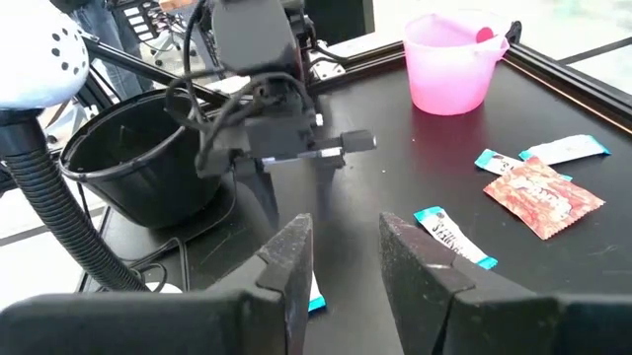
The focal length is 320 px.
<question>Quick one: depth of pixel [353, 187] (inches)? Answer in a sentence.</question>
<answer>The camera sees pixel [353, 187] at a depth of 17.1 inches.</answer>
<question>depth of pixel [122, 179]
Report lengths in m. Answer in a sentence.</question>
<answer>Looking through the camera, pixel [122, 179] is about 0.353 metres away.</answer>
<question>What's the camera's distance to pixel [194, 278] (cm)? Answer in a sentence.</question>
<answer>From the lens, pixel [194, 278] is about 38.1 centimetres away.</answer>
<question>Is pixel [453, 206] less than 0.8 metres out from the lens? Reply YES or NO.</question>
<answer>YES</answer>
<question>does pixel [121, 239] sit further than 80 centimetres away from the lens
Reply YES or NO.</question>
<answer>NO</answer>
